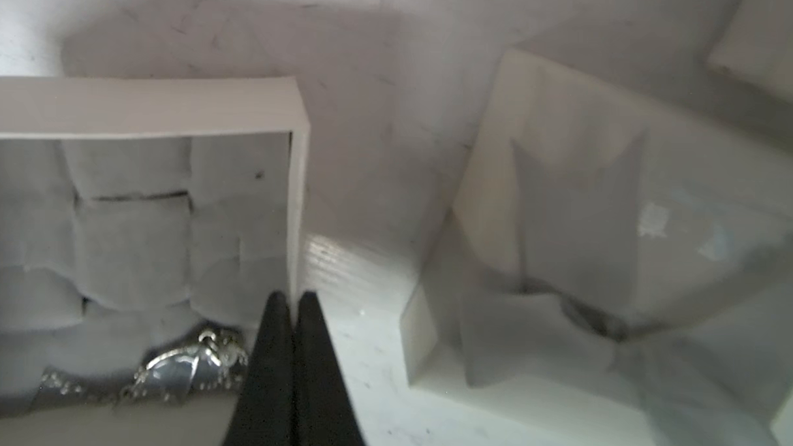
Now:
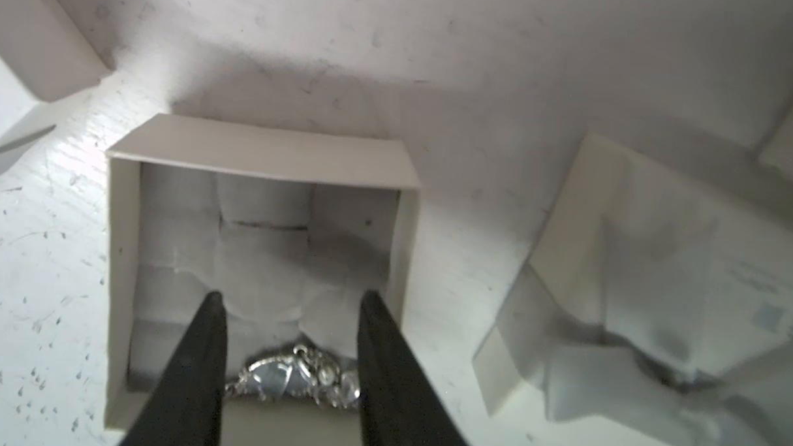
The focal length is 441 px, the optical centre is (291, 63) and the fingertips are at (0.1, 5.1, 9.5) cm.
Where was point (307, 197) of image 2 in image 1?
[182, 155]
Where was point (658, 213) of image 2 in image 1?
[584, 134]
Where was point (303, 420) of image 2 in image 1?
[215, 412]
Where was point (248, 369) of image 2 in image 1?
[146, 367]
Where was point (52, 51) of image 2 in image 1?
out of view
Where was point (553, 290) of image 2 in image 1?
[470, 236]
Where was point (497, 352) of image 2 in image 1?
[420, 311]
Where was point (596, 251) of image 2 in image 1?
[513, 185]
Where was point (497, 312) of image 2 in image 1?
[421, 265]
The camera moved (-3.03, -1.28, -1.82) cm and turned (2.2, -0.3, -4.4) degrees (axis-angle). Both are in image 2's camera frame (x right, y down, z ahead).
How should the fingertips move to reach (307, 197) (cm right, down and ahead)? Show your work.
Same point in image 1: (182, 155)
Lens distortion: small
With the camera's turn undone = (182, 155) rotated by (-2.2, 0.3, 4.4) degrees = (176, 164)
Parallax in x = 176 - 307 = -131 px
Pixels from centre = 176 - 291 = -115 px
Depth = (focal length * move right - pixels from centre * move ahead) / parallax = (441 * (-3.03) - (-115) * (-1.82)) / (-131) = (-1336.23 - 209.3) / (-131) = -1545.53 / (-131) = 11.8 cm
Right of the camera ≈ 0.4 cm
Down from the camera ≈ 3.3 cm
Offset = (right, down, depth) - fingertips = (0.4, 3.3, 11.8) - (0.1, 5.1, 9.5) = (0.3, -1.8, 2.3) cm
Would closing now pinch that exact spot? no
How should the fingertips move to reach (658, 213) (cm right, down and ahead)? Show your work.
Same point in image 1: (584, 134)
Lens distortion: small
With the camera's turn undone = (584, 134) rotated by (-2.2, 0.3, 4.4) degrees = (583, 174)
Parallax in x = 583 - 658 = -75 px
Pixels from centre = 583 - 291 = 292 px
Depth = (focal length * move right - pixels from centre * move ahead) / parallax = (441 * (-3.03) - 292 * (-1.82)) / (-75) = (-1336.23 - (-531.44)) / (-75) = -804.79 / (-75) = 10.7 cm
Right of the camera ≈ 8.9 cm
Down from the camera ≈ 3.4 cm
Offset = (right, down, depth) - fingertips = (8.9, 3.4, 10.7) - (0.1, 5.1, 9.5) = (8.8, -1.7, 1.2) cm
Would closing now pinch that exact spot? no
